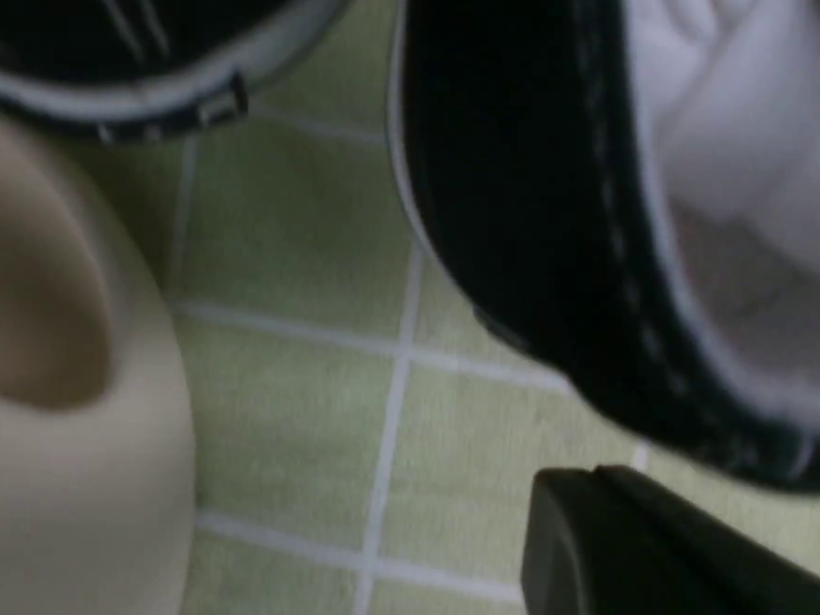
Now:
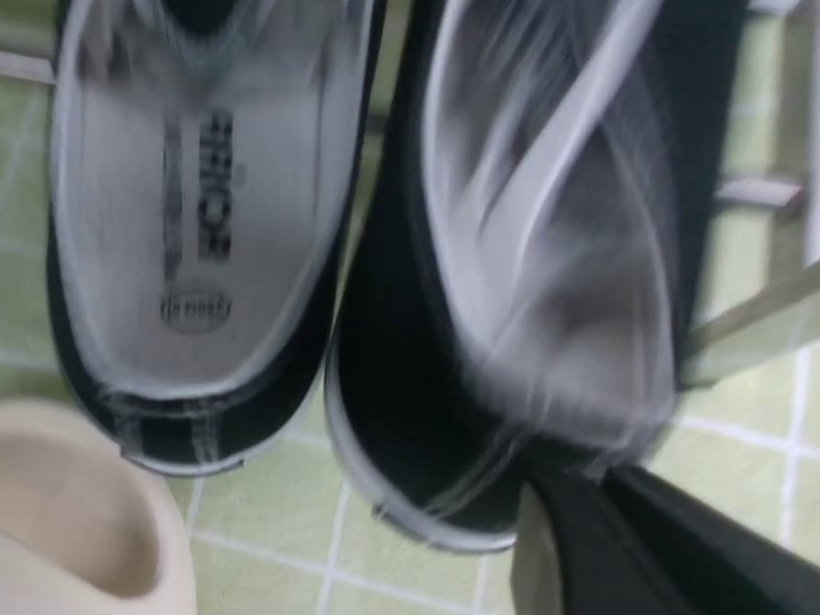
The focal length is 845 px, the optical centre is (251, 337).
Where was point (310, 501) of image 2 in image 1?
[354, 245]
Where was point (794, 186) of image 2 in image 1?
out of view
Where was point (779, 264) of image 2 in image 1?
out of view
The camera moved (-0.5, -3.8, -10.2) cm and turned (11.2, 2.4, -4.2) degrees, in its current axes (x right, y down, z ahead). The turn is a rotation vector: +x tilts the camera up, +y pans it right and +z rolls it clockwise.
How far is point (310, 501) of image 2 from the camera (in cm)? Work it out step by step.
Match in image 1: (354, 245)
Lens distortion: small
With the camera's turn undone = (354, 245) rotated by (-11.2, -2.4, 4.2) degrees = (318, 417)
Disparity in y = 417 - 501 = -84 px
Pixels from centre = 417 - 337 = 80 px
Depth = (focal length * move down - pixels from centre * move ahead) / disparity = (845 * (-3.8) - 80 * (-10.2)) / (-84) = (-3211 - (-816)) / (-84) = -2395 / (-84) = 28.5 cm
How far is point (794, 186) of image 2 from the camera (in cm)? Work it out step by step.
Match in image 1: out of view, so can't triangulate
Estimated depth ≈ 31.7 cm
